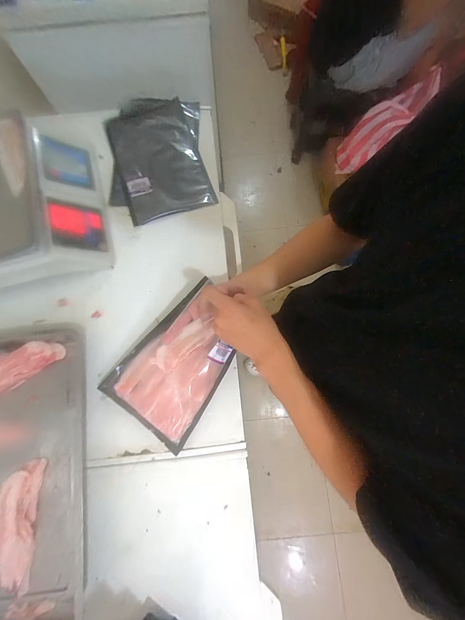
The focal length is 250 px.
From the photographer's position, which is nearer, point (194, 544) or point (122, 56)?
point (194, 544)

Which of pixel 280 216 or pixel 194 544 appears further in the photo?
pixel 280 216

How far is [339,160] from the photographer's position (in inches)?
52.75

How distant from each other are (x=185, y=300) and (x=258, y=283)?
0.483ft

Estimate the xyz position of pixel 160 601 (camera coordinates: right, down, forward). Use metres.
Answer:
(-0.123, 0.499, 0.426)

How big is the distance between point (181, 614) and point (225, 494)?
19.1 cm

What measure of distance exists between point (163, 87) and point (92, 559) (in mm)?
1577

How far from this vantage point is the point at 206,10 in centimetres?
77.0

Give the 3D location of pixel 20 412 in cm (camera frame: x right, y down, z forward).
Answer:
(-41.0, 19.9, 48.2)

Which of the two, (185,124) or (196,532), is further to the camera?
(185,124)

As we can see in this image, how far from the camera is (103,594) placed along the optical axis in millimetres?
422

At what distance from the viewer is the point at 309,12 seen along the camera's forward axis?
3.725ft

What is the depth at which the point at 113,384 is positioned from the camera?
481 mm

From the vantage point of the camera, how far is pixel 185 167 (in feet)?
1.993

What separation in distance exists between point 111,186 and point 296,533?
1.811 metres

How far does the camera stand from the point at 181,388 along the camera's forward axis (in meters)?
0.462

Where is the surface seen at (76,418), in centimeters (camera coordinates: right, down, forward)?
(-30.0, 20.9, 47.8)

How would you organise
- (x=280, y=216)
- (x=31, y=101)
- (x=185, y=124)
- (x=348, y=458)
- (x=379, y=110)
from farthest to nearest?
(x=280, y=216)
(x=379, y=110)
(x=31, y=101)
(x=185, y=124)
(x=348, y=458)

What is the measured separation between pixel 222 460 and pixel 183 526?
0.127 m

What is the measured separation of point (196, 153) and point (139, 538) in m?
0.818

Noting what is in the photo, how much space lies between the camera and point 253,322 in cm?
36.4

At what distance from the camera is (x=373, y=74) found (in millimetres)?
1161

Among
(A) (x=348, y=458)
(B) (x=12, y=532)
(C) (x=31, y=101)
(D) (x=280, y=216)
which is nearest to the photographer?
(A) (x=348, y=458)
